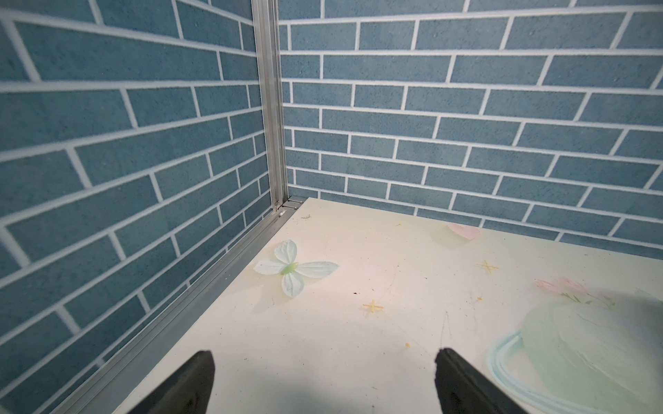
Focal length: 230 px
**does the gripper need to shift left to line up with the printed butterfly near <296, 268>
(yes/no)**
Yes

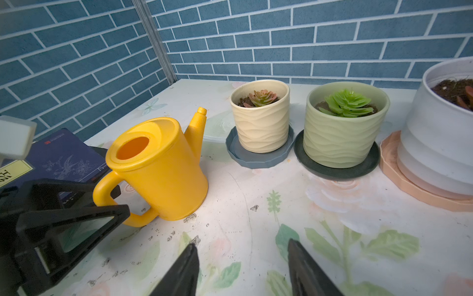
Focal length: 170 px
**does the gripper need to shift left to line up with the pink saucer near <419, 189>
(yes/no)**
No

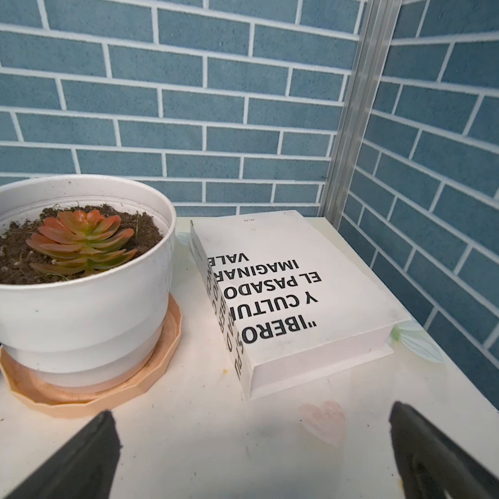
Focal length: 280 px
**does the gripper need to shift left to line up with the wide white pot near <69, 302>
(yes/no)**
Yes

